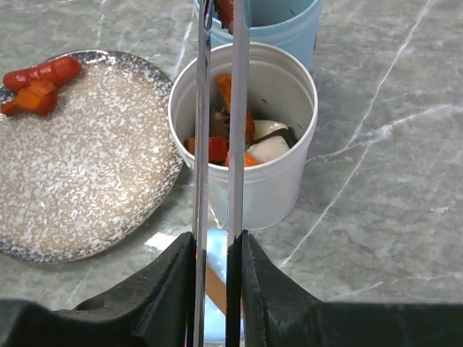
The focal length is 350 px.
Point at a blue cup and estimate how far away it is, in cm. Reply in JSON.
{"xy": [295, 35], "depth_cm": 27.2}
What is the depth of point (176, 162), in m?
0.378
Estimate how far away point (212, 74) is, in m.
0.279
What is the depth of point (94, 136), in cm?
41.2
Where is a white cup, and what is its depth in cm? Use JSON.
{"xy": [281, 88], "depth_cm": 28.0}
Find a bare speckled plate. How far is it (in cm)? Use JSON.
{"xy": [54, 188], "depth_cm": 39.4}
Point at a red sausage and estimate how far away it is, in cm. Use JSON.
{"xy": [59, 71], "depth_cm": 42.0}
